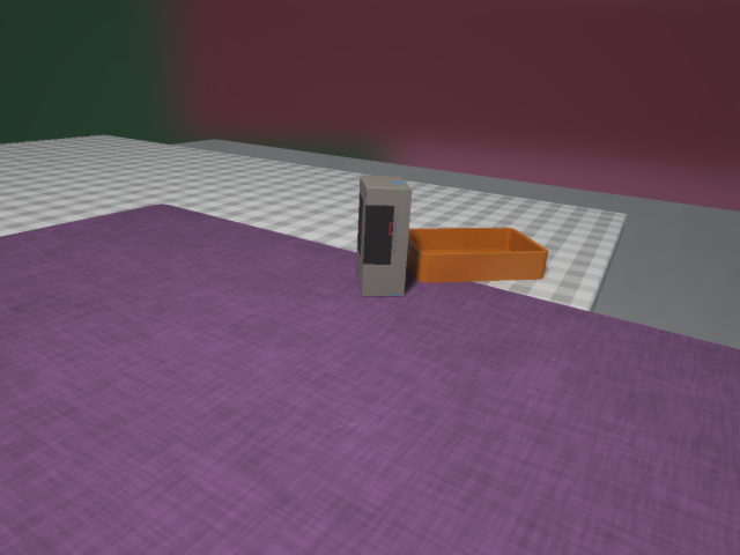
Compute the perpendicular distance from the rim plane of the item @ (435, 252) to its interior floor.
0.8 inches.

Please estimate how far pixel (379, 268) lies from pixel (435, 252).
4.7 inches.

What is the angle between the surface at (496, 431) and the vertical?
90 deg.

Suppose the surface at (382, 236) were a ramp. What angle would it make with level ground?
90 deg.

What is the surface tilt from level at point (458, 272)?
90 deg.

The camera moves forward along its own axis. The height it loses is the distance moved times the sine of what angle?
21 deg.

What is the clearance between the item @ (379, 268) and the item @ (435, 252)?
0.6 inches.

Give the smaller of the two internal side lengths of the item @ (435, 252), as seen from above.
2.7 inches.

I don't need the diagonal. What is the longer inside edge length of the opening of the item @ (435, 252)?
4.3 inches.

